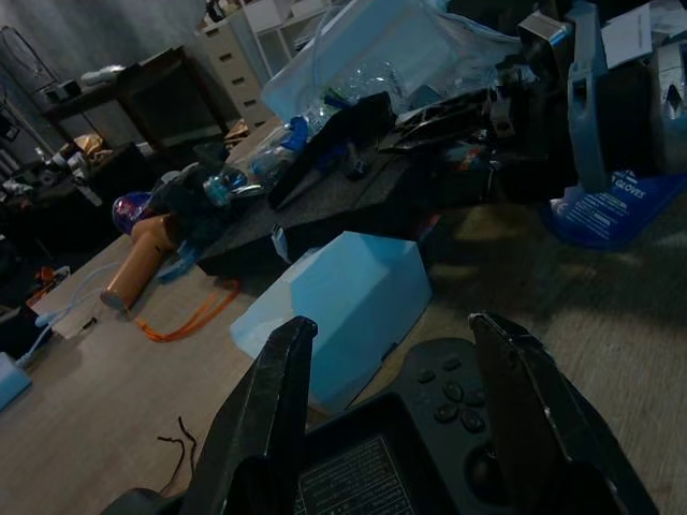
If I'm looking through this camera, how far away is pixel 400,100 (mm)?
About 426 mm
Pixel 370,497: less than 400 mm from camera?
Yes
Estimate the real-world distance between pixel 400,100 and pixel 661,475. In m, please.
About 0.360 m
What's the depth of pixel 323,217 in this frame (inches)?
About 11.2 in
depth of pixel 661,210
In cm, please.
About 25.4 cm
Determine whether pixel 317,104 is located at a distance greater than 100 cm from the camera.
No
